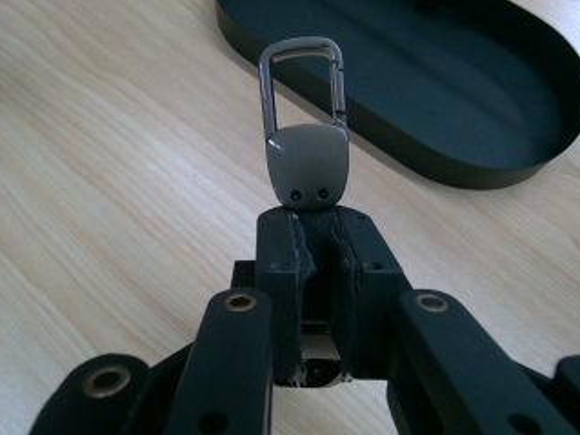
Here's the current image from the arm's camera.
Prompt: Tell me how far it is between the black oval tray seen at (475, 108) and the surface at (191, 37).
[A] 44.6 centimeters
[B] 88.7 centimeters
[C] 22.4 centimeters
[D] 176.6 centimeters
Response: C

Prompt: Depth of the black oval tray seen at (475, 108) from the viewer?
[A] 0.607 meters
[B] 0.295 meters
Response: B

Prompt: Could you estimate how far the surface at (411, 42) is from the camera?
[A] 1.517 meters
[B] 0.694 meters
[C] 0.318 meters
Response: C

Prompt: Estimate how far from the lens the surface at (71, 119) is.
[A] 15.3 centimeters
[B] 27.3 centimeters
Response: B

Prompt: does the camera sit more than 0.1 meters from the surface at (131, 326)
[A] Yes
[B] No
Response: A

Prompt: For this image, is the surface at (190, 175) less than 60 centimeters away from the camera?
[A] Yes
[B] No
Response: A

